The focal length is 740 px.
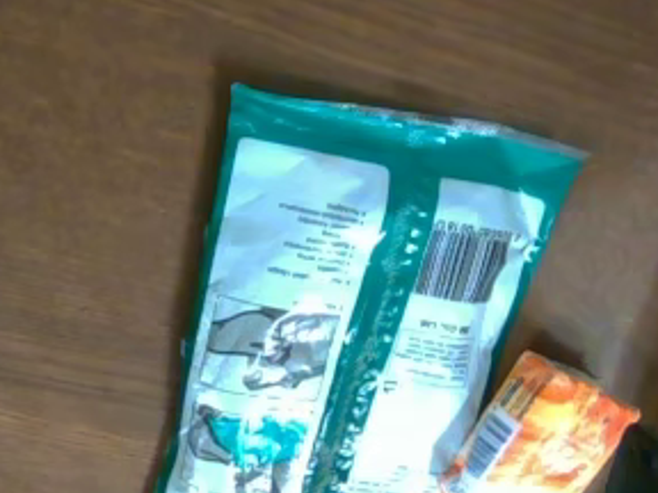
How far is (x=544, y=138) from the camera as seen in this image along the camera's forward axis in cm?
31.5

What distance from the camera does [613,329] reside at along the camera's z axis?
0.346 m

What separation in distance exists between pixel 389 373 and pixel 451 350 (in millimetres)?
27

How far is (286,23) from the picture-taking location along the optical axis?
0.280 m

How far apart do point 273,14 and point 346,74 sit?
0.036 meters

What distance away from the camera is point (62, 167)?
0.905 feet

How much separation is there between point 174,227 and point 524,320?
0.509 ft

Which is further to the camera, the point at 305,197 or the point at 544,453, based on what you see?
the point at 544,453

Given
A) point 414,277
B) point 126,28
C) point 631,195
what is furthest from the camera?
point 631,195

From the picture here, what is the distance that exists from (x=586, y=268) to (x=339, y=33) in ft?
0.477

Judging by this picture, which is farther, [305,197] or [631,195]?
[631,195]

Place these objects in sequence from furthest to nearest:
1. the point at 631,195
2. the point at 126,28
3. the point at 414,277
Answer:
the point at 631,195 → the point at 414,277 → the point at 126,28

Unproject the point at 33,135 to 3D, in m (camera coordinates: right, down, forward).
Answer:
(-0.114, -0.043, 0.270)

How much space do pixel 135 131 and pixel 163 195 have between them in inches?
1.08

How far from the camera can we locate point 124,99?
274 mm

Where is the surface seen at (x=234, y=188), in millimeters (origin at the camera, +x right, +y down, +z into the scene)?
(-36, -22, 277)

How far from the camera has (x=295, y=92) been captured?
0.288 m

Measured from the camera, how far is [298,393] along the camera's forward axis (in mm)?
305

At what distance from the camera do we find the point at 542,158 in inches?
12.00

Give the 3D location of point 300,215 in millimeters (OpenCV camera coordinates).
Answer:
(-12, -12, 282)

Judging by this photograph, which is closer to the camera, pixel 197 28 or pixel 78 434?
pixel 197 28

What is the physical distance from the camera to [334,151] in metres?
0.280

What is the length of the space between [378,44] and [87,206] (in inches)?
5.07
